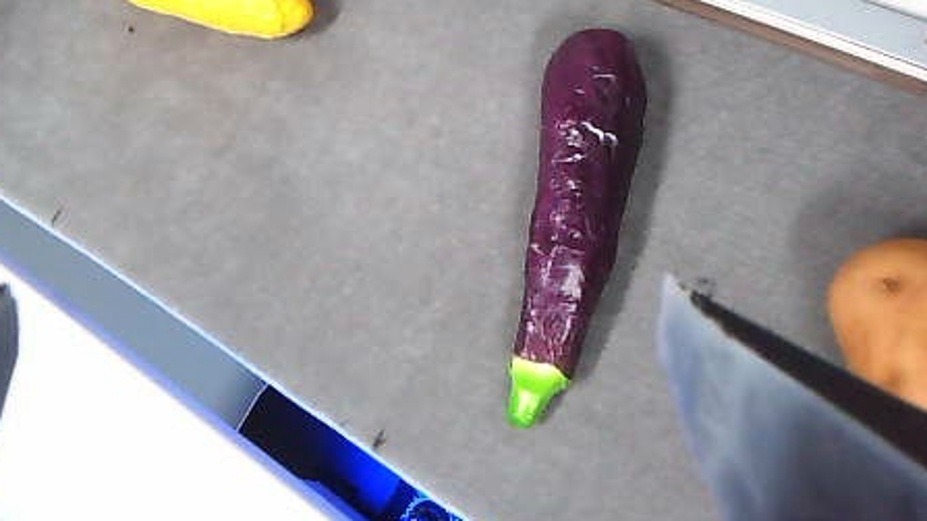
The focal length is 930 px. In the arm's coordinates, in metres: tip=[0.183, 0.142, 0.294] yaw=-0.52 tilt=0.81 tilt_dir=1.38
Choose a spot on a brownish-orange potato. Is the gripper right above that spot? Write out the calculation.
Brownish-orange potato: pixel (913, 306)
Spot straight below the gripper: (570, 441)
Error right in the picture ~ 0.122 m
Error up in the picture ~ 0.037 m
Picture right, in the arm's axes = (cos(yaw), sin(yaw)) = (cos(-0.52), sin(-0.52)) = (0.868, -0.497)
Picture up, in the arm's axes = (-sin(yaw), cos(yaw)) = (0.497, 0.868)
Move = error right * picture right + error up * picture up = 0.122 * (0.868, -0.497) + 0.037 * (0.497, 0.868) = (0.124, -0.029) m
Goal = tip + move = (0.183, 0.142) + (0.124, -0.029) = (0.307, 0.113) m
Length of the move = sqrt(0.124**2 + (-0.029)**2) = 0.127 m
Lined up (within 0.02 m)? 0.127 >= 0.02, so no
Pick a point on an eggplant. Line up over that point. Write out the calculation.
Eggplant: pixel (592, 115)
Spot straight below the gripper: (570, 441)
Error right in the picture ~ 0.024 m
Error up in the picture ~ 0.123 m
Picture right, in the arm's axes = (cos(yaw), sin(yaw)) = (cos(-0.52), sin(-0.52)) = (0.868, -0.497)
Picture up, in the arm's axes = (-sin(yaw), cos(yaw)) = (0.497, 0.868)
Move = error right * picture right + error up * picture up = 0.024 * (0.868, -0.497) + 0.123 * (0.497, 0.868) = (0.082, 0.095) m
Goal = tip + move = (0.183, 0.142) + (0.082, 0.095) = (0.265, 0.237) m
Length of the move = sqrt(0.082**2 + 0.095**2) = 0.125 m
Lined up before moving (within 0.02 m)? 0.125 >= 0.02, so no
